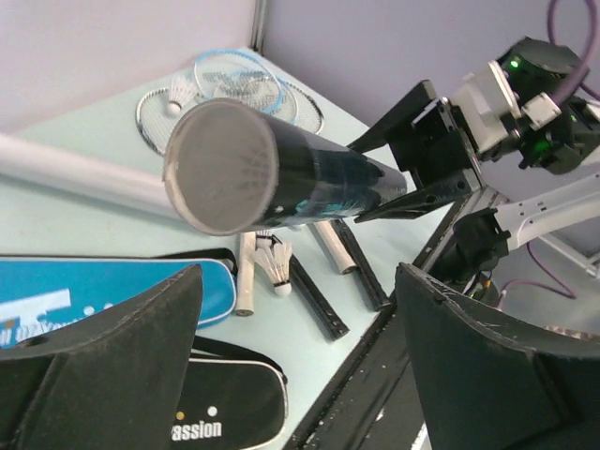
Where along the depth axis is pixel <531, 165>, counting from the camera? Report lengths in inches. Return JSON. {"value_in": 16.0}
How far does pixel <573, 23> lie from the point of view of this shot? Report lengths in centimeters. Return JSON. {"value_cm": 63.1}
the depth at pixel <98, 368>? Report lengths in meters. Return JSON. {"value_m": 0.072}
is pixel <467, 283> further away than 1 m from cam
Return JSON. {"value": false}
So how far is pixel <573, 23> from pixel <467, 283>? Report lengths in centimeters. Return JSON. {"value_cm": 48.8}
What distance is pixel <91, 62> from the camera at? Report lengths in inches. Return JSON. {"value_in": 27.5}
